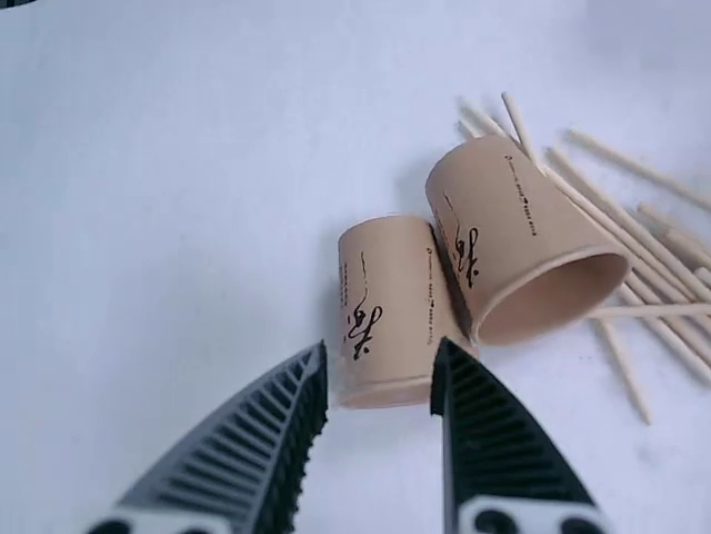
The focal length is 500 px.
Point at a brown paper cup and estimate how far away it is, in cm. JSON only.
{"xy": [531, 264], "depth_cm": 19.0}
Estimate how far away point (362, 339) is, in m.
0.21
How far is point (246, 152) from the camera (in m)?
0.34
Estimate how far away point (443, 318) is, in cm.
21.7
